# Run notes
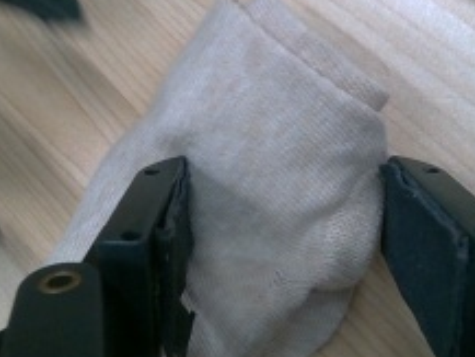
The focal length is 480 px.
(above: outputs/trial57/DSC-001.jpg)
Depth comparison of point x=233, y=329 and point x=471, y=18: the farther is point x=471, y=18.
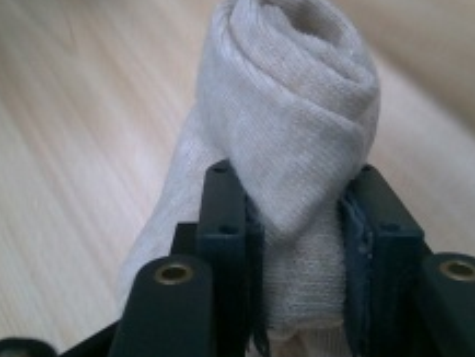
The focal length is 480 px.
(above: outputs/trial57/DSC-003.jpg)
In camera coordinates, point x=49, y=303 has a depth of 191 millimetres.
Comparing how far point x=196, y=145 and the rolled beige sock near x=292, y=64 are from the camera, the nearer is the rolled beige sock near x=292, y=64.
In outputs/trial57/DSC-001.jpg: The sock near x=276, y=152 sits 92 millimetres from the camera.
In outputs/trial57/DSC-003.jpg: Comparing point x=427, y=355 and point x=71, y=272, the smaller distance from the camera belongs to point x=427, y=355.
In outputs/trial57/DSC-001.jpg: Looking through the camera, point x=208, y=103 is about 97 millimetres away.
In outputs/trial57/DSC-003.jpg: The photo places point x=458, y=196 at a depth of 151 millimetres.
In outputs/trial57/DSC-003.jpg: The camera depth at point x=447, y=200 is 152 millimetres.
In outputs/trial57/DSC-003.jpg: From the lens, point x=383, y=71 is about 169 millimetres away.
